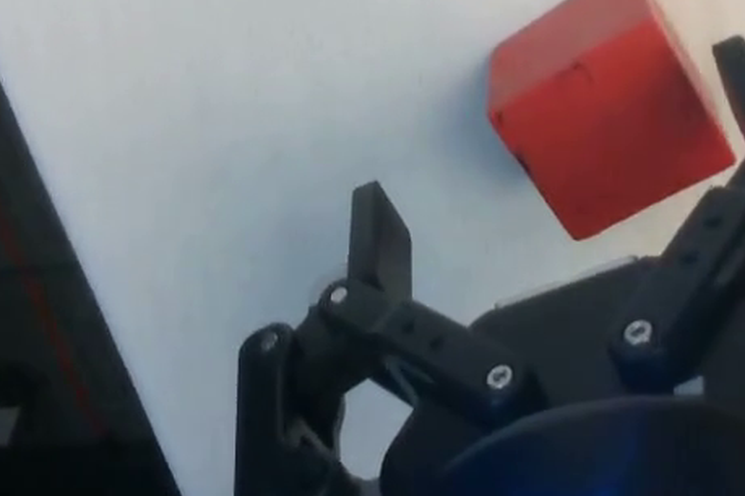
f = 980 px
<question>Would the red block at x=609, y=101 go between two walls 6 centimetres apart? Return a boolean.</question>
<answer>True</answer>
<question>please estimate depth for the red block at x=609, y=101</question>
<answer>25.4 centimetres</answer>
